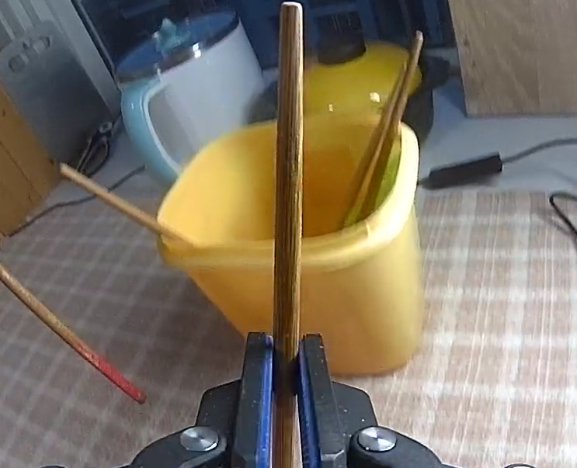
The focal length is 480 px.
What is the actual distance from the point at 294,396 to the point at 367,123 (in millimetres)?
199

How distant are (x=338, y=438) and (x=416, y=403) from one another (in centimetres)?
22.6

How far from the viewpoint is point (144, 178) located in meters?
0.623

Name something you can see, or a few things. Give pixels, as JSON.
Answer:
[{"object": "yellow bin", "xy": [311, 255]}]

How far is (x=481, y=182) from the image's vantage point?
40.8 centimetres

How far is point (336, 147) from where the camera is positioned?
0.985ft

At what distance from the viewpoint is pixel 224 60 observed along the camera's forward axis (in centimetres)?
50.1

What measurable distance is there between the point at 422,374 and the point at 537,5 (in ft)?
1.164

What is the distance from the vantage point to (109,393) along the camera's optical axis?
37.0 centimetres

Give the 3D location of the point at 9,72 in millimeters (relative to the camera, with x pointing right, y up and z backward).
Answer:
(-435, 250, -624)

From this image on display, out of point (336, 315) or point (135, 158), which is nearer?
point (336, 315)

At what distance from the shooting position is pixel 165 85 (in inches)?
19.05

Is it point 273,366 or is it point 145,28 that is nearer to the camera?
point 273,366

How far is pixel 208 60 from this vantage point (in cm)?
48.9

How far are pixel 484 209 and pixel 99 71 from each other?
0.689m

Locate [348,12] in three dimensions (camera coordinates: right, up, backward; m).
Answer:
(0.080, 0.290, -0.576)

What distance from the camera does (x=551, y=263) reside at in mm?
320

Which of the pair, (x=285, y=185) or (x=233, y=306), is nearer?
(x=285, y=185)
